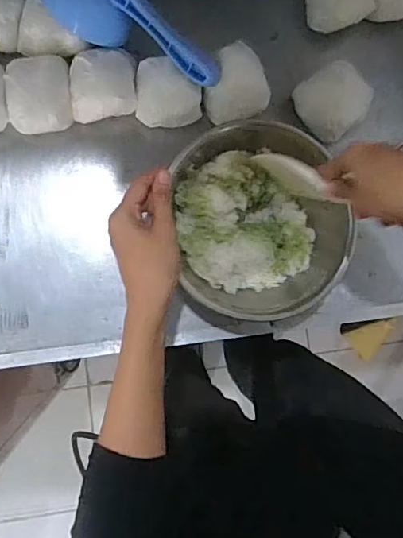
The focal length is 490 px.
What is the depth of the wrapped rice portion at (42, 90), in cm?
52.0
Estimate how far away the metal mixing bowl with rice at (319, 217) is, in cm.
49.6
